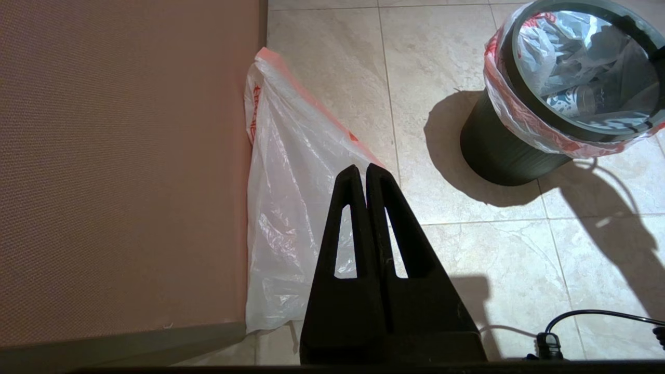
Please compute the straight-line distance between the spot at pixel (x=637, y=115) and the new bag near (x=291, y=197). Use cm.

~53.7 cm.

Please compute the straight-line distance between the spot at pixel (x=228, y=287) and the spot at pixel (x=352, y=151). Use cm.

~33.0 cm.

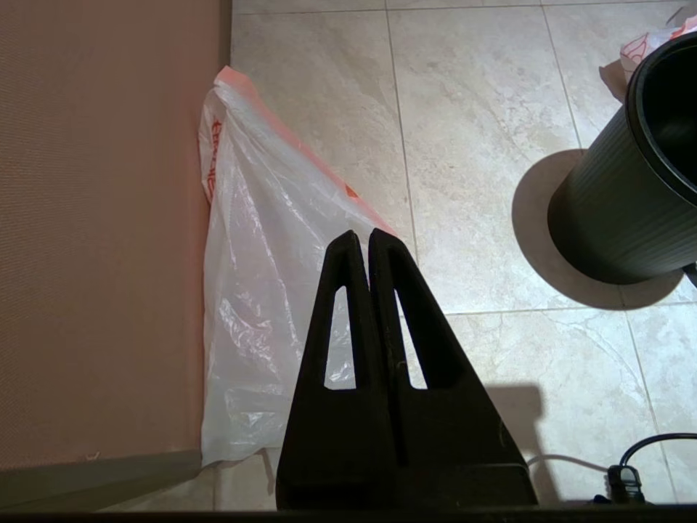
Please compute the straight-line distance between the spot at pixel (x=657, y=381) and the full bag near (x=264, y=262). Use cm.

~59.3 cm.

Please compute the straight-line distance between the spot at pixel (x=340, y=59) and the spot at pixel (x=479, y=22). Use cm.

~28.7 cm.

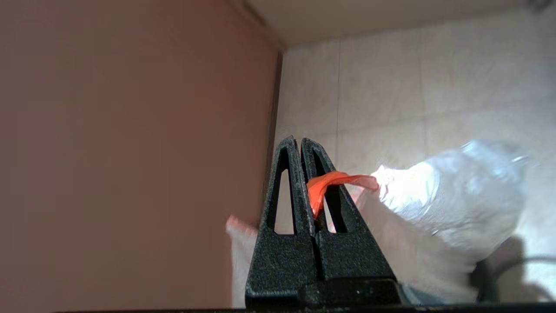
Please compute the straight-line distance between the spot at pixel (x=34, y=115) and the spot at pixel (x=362, y=77). Use cm.

~97.7 cm.

Please compute the straight-line distance between the spot at pixel (x=534, y=47) and the spot at pixel (x=102, y=224). Use cm.

~121.6 cm.

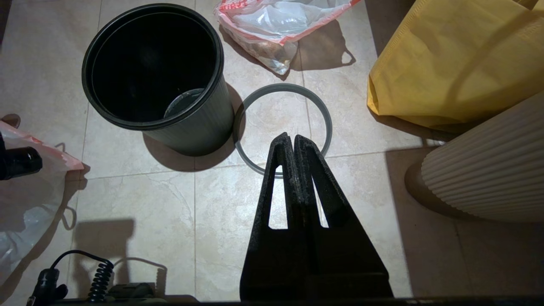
Please compute the straight-line distance between the new bag near (x=280, y=21) and the full trash bag near (x=25, y=200). Use cm.

~72.0 cm.

Please compute the straight-line distance between the black bin near (x=153, y=64) and the spot at pixel (x=134, y=219). Use cm.

~37.7 cm.

